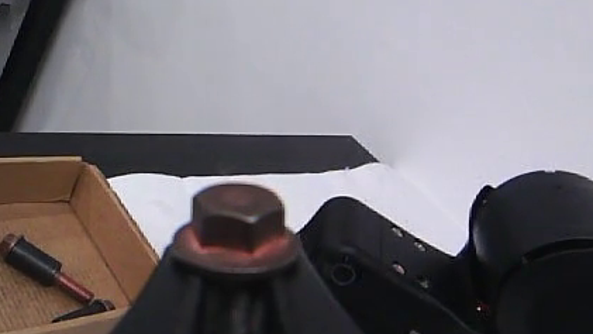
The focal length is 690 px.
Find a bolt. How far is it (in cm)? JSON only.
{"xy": [240, 217], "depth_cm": 9.8}
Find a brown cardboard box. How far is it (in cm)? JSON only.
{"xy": [73, 217], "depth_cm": 55.7}
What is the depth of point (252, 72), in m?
1.029
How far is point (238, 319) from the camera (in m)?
0.098
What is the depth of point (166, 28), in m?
1.184
